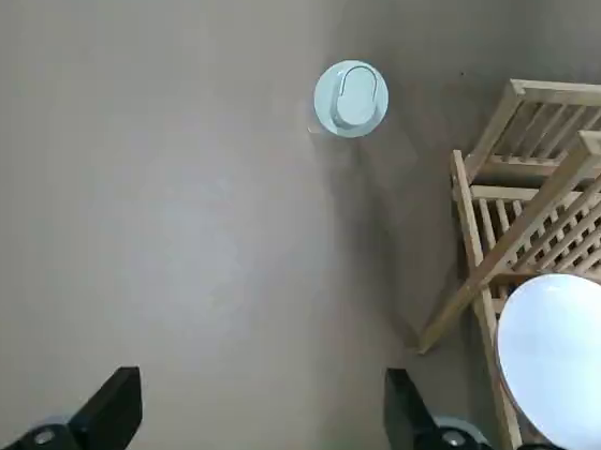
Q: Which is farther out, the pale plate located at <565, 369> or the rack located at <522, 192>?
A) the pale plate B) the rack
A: B)
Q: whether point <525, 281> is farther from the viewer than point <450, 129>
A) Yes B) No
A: B)
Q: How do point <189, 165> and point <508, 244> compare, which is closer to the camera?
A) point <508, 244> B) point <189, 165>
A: A)
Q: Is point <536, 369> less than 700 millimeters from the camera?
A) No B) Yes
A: B)
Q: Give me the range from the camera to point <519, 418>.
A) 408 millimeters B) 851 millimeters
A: A)
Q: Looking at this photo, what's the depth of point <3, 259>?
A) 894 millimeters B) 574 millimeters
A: B)
